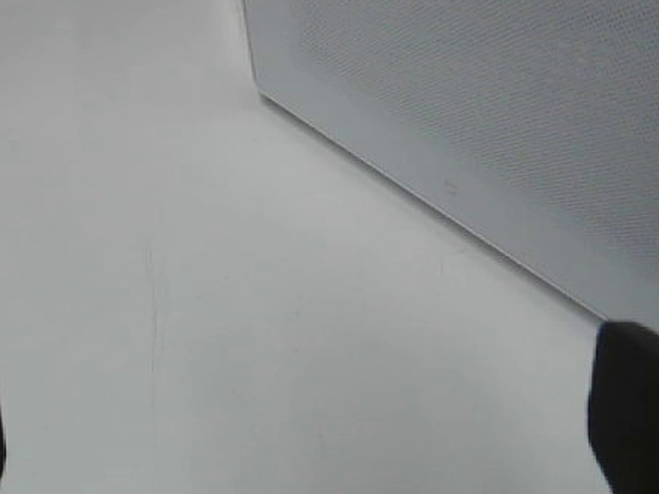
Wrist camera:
distance camera to the spot at pixel (75, 183) - 50.9 centimetres.
point-to-point distance the spot at pixel (506, 332)–the spot at pixel (75, 183) - 29.7 centimetres.
depth of the spot at pixel (587, 261) - 39.0 centimetres.
